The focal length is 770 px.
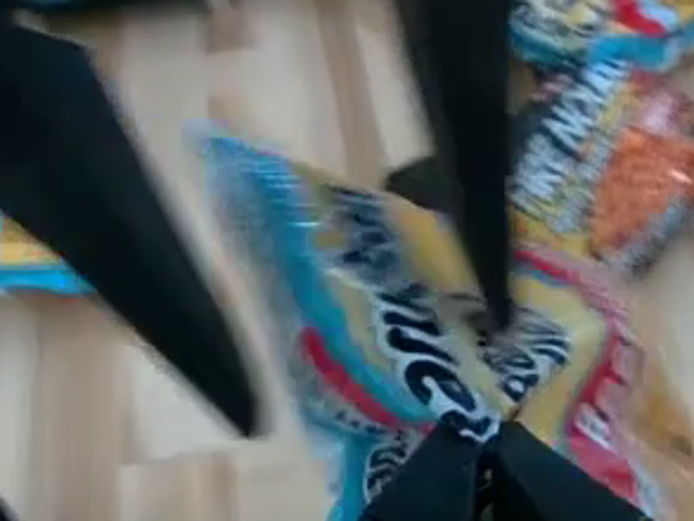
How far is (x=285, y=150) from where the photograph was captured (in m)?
0.407

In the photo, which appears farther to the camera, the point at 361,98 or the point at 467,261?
the point at 361,98

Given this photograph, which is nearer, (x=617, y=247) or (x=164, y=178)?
(x=617, y=247)

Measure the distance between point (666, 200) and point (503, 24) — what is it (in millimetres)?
235

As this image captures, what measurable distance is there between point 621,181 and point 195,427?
8.09 inches

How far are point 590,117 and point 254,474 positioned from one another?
209mm

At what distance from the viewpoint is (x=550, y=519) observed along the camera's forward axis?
2.82 inches

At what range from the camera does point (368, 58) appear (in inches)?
17.59

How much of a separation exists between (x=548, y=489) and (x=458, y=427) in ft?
0.077

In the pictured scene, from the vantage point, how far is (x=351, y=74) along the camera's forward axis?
0.439m

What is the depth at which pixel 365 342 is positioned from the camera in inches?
4.71

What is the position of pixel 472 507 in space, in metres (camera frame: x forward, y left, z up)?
(0.076, -0.013, -0.025)

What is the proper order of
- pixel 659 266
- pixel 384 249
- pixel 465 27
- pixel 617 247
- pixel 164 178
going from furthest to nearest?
pixel 164 178
pixel 659 266
pixel 617 247
pixel 384 249
pixel 465 27

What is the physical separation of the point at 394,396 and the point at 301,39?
0.380 meters

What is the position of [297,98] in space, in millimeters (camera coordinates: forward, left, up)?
(431, 26, 88)

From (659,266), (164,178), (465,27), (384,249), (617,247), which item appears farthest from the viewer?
(164,178)

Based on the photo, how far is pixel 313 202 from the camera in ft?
0.477

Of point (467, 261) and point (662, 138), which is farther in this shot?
point (662, 138)

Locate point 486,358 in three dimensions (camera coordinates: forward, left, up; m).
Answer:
(0.119, -0.022, -0.016)

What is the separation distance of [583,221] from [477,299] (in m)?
0.198

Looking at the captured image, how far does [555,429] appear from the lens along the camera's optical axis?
115 millimetres

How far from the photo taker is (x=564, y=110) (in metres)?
0.340

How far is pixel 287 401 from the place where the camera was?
1.042ft
